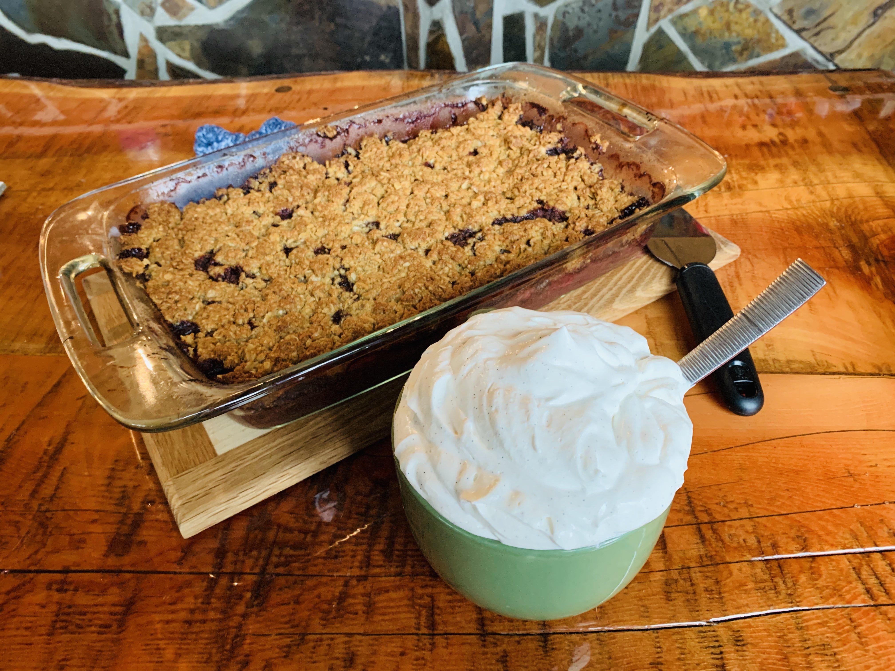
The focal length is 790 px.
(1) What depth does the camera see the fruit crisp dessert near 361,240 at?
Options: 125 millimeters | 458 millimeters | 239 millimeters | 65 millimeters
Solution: 458 millimeters
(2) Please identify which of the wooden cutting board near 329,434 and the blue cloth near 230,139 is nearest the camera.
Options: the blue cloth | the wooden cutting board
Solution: the wooden cutting board
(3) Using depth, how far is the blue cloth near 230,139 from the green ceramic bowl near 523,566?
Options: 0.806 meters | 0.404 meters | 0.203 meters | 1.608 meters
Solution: 0.404 meters
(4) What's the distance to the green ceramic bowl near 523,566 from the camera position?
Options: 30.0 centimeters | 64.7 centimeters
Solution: 30.0 centimeters
